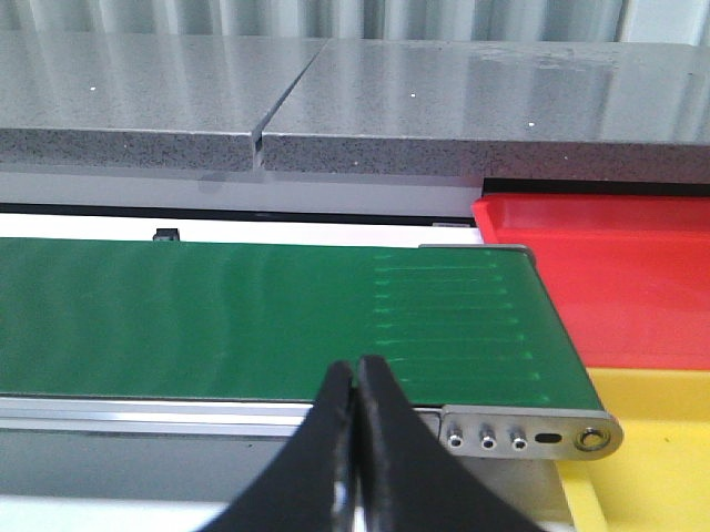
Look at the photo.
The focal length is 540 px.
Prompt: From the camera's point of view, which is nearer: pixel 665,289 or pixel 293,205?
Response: pixel 665,289

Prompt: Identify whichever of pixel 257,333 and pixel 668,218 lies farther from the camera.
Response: pixel 668,218

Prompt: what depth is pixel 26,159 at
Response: about 54.2 cm

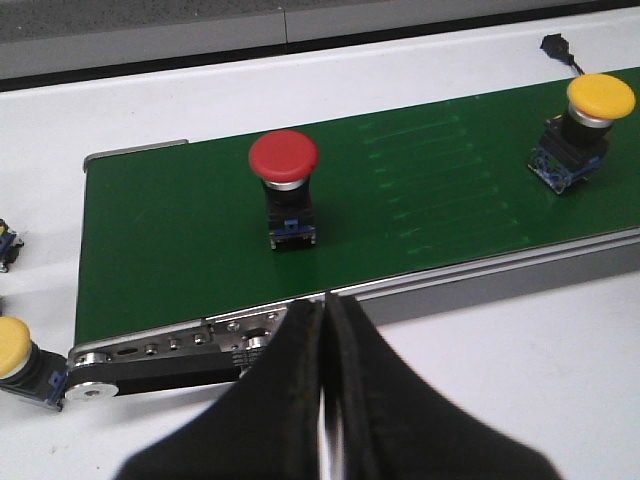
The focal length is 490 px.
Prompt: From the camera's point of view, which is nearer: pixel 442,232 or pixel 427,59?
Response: pixel 442,232

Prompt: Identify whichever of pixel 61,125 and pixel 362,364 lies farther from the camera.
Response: pixel 61,125

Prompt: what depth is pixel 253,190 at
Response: about 35.5 cm

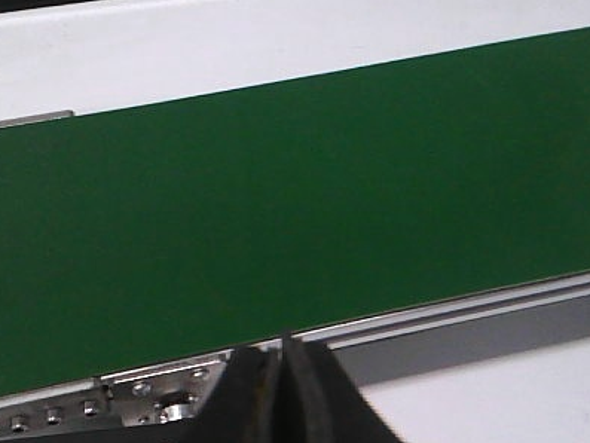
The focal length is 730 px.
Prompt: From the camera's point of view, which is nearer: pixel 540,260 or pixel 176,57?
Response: pixel 540,260

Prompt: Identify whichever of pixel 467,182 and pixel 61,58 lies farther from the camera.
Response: pixel 61,58

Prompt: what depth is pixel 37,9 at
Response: about 53.4 cm

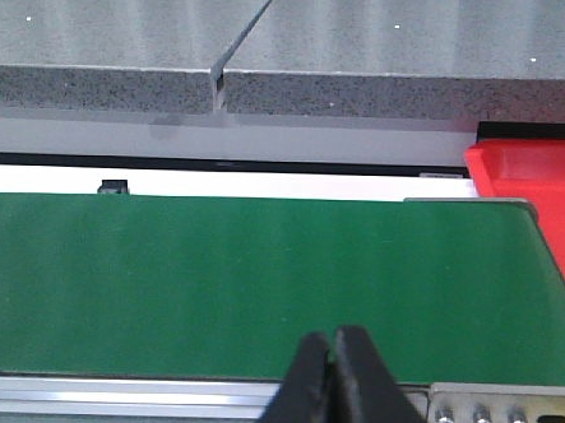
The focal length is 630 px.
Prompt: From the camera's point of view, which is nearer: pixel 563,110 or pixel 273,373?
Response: pixel 273,373

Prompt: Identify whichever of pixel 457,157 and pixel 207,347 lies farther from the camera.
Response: pixel 457,157

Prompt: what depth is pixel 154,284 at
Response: about 31.2 cm

